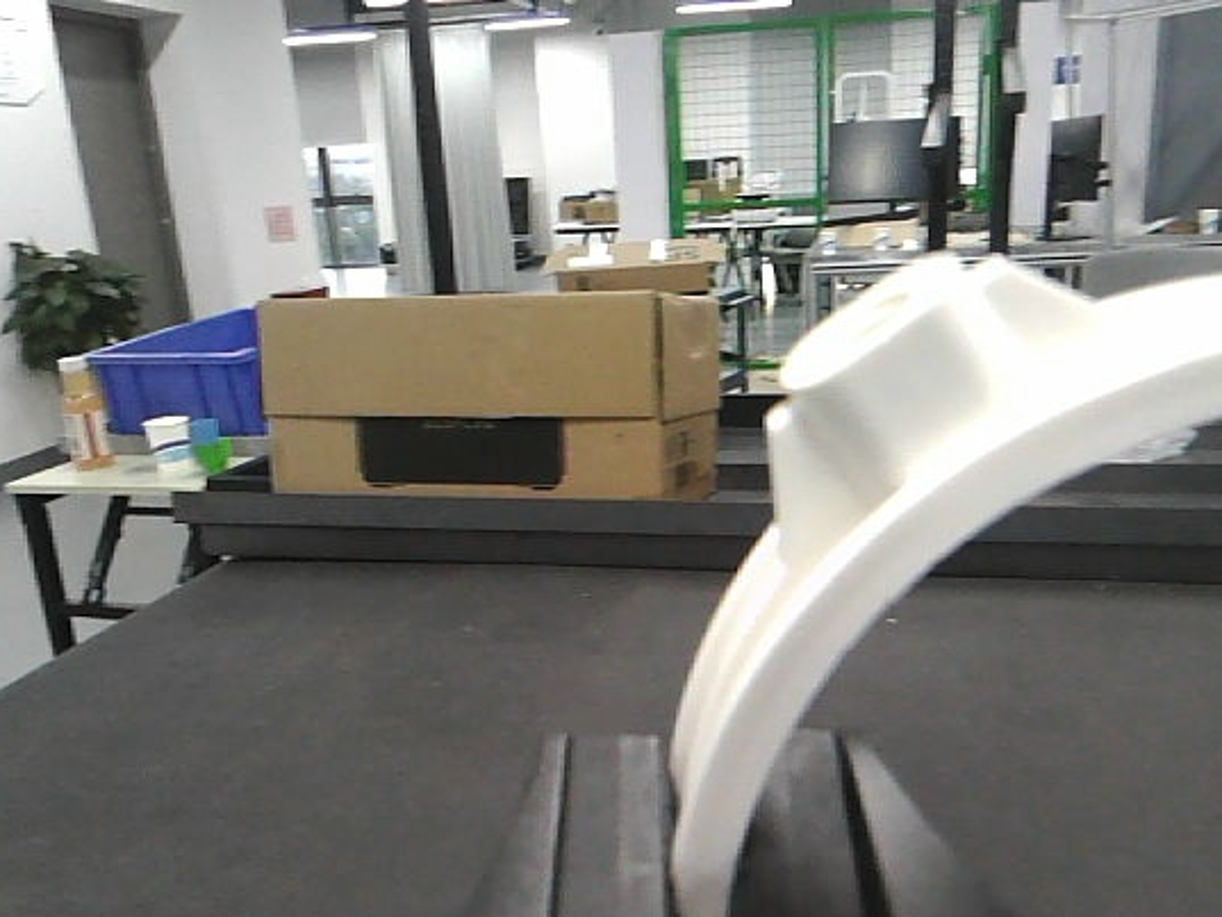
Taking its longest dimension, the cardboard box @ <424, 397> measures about 49.3 centimetres.
